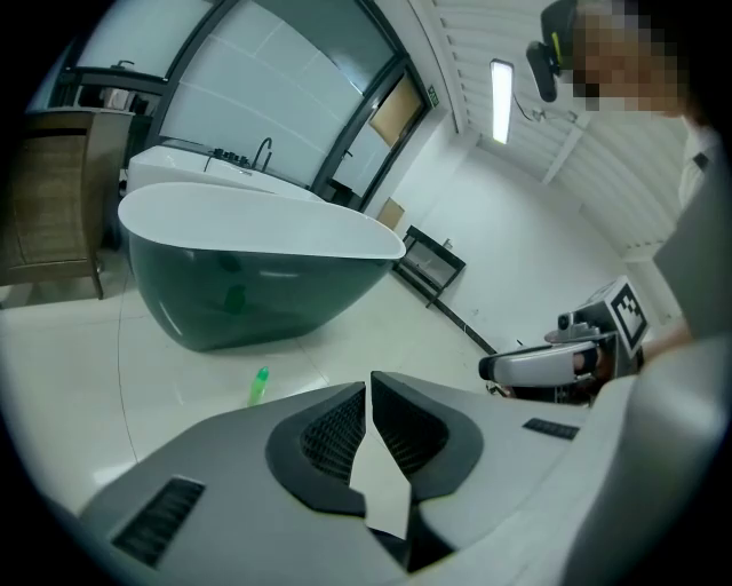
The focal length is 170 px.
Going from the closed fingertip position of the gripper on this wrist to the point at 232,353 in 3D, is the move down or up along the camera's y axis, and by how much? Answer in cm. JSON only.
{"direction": "down", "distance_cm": 20.3}

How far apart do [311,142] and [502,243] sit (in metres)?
2.754

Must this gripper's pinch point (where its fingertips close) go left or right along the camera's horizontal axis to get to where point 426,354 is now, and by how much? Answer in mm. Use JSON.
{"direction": "right", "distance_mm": 501}

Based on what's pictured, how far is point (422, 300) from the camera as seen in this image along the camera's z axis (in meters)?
2.619

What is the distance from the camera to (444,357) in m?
1.536

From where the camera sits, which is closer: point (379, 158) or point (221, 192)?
point (221, 192)

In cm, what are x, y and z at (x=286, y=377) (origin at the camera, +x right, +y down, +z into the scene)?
(-34.2, 36.6, 64.4)

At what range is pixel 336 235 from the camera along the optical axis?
1.110 m

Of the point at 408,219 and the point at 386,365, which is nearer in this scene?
the point at 386,365

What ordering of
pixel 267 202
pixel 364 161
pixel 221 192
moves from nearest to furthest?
pixel 221 192 → pixel 267 202 → pixel 364 161

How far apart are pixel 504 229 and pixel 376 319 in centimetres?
234.9

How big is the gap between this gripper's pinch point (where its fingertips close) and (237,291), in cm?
45.3

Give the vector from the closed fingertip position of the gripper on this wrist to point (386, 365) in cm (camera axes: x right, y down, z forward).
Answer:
(10.7, 42.4, 92.8)

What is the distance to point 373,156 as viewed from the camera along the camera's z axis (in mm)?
1857

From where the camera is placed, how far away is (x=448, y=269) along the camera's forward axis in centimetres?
253.7

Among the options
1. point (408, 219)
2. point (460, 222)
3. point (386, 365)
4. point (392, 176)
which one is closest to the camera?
point (386, 365)

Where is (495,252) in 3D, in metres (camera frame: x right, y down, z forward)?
(1.899, -0.565, 2.196)

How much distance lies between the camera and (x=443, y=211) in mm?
2512

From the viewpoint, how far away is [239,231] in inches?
27.46

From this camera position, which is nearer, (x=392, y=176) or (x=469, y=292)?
(x=392, y=176)

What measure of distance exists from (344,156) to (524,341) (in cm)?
354.0

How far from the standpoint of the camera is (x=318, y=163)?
5.026 ft

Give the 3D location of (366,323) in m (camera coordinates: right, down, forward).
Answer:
(-0.010, 0.254, 1.314)

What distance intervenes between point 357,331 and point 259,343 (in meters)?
0.644

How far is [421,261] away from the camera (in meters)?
2.722

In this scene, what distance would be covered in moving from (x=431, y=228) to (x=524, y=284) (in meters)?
1.676

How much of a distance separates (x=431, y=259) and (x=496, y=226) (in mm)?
1130
